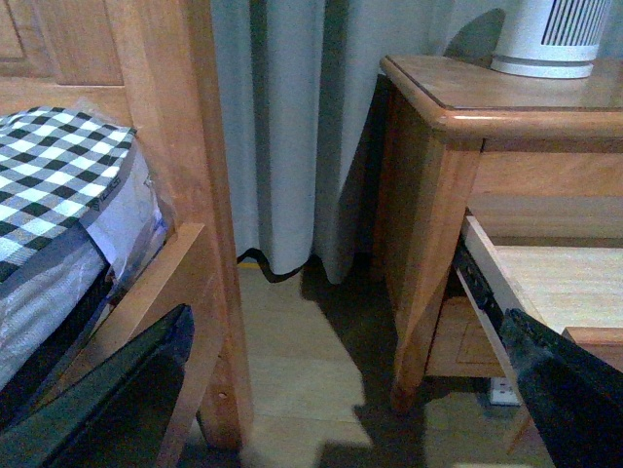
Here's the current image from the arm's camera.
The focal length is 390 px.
How far back from the lens is the surface at column 527, row 38, in centimetres?
52.0 cm.

Which is nearer in depth, the surface at column 318, row 70 or the surface at column 200, row 318?
The surface at column 200, row 318.

what depth is the surface at column 299, row 299 at
(in centimetres)
89.2 cm.

How far away from the viewer does the surface at column 235, row 75 sit, in centimetres?
68.2 cm.

Give me the range from the camera to the surface at column 330, row 176. (in centimetres)
80.2 cm.

What distance is there between the surface at column 101, row 193 and the surface at column 200, row 318, in centimetres?
16.3 cm.

Is the camera more than 50 cm away from the surface at column 101, row 193?
No.

